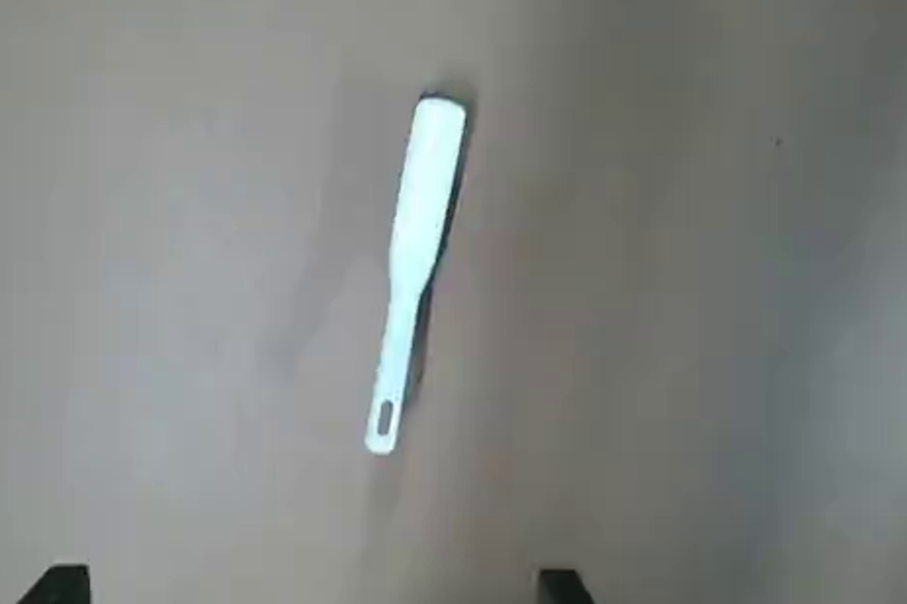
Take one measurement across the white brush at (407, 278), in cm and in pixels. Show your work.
Physical size ≈ 27.6 cm
Opposite edges: (373, 453), (444, 98)
Size in pixels = sqrt((444 - 373)^2 + (453 - 98)^2) = 362 px
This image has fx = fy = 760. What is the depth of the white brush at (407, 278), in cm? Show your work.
Depth = focal length * physical size / size in pixels = 760 * 27.6 / 362 = 57.9 cm
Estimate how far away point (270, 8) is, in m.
0.606
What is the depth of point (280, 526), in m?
0.693
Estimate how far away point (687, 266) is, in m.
0.640
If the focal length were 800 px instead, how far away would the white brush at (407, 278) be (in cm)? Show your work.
Depth = focal length * physical size / size in pixels = 800 * 27.6 / 362 = 61.0 cm
